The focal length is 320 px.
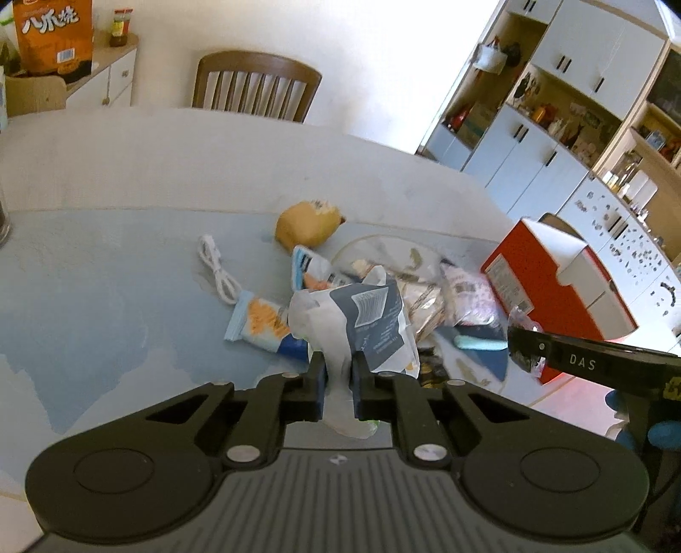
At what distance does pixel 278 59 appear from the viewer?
90.2 centimetres

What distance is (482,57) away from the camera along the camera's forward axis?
2.251 m

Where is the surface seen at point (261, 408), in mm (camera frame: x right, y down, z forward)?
(-20, 33, 78)

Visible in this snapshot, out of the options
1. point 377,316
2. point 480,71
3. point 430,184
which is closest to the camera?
point 377,316

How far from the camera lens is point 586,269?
50.2cm

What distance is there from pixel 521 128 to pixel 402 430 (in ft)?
9.058

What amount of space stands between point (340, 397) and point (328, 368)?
1.4 cm

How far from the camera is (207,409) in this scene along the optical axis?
0.073 meters

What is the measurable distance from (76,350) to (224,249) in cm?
17.4

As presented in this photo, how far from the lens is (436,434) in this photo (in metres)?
0.064

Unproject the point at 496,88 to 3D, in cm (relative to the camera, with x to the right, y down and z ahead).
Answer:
(151.9, -183.6, 232.9)

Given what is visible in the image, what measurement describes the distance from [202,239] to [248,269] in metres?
0.054

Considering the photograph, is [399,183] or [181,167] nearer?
[181,167]

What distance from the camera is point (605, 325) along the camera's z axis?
45.5 centimetres

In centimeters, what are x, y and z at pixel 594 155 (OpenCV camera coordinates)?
(186.6, -92.1, 159.7)

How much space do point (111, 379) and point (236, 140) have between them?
1.319 feet

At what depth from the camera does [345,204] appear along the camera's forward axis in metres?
0.438

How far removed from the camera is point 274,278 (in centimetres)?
30.4

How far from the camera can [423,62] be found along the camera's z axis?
1.073 m

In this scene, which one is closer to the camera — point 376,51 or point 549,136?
point 376,51

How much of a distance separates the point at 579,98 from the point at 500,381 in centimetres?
275.6

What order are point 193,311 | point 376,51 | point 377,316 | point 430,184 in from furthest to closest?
point 376,51, point 430,184, point 193,311, point 377,316

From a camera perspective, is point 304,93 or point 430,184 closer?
point 430,184
